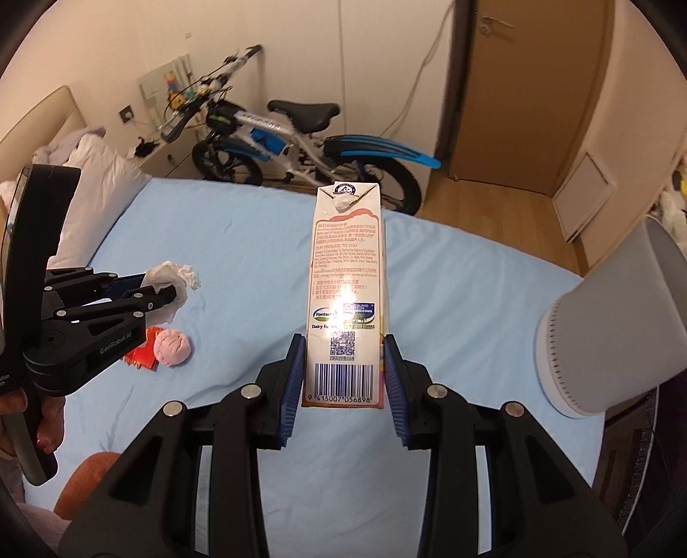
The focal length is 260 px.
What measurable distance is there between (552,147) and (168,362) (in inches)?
75.06

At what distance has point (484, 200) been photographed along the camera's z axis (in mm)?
1300

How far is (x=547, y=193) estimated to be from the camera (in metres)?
1.34

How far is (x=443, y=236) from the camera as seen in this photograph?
51.5cm

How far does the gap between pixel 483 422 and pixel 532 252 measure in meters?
1.39

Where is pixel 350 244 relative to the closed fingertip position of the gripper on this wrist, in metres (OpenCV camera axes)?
(0.003, -0.053, 0.008)

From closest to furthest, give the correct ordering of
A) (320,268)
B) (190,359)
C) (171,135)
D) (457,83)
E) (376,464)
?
(320,268)
(376,464)
(190,359)
(171,135)
(457,83)

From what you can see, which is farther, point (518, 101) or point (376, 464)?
point (518, 101)

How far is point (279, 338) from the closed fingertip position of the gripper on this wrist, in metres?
0.30

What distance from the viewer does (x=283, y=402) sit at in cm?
7.6

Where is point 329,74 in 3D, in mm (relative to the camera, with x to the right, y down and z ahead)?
(-53, -794, 818)

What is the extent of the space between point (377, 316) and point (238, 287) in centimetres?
40.6

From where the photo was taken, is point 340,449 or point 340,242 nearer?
point 340,242

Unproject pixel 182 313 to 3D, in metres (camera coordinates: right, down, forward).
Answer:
(-0.312, 0.073, 0.444)

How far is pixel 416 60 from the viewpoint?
2.218 ft

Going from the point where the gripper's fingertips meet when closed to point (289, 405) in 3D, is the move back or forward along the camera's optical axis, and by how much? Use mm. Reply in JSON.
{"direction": "back", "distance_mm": 49}

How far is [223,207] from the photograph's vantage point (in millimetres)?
606

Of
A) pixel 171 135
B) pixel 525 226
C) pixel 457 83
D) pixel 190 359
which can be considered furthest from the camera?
pixel 525 226

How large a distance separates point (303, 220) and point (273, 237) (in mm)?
75

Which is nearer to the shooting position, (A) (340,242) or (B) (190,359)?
(A) (340,242)

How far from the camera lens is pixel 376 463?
0.982 ft

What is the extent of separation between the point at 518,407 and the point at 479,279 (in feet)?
1.45

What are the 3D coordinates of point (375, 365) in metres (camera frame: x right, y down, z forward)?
(0.015, 0.040, 0.113)

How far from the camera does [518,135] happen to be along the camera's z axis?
1064 mm

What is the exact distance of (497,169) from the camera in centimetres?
128.3

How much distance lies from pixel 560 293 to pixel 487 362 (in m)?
0.26

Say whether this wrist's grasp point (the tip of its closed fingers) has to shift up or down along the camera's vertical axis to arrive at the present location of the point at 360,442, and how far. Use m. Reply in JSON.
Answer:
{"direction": "down", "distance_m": 0.196}
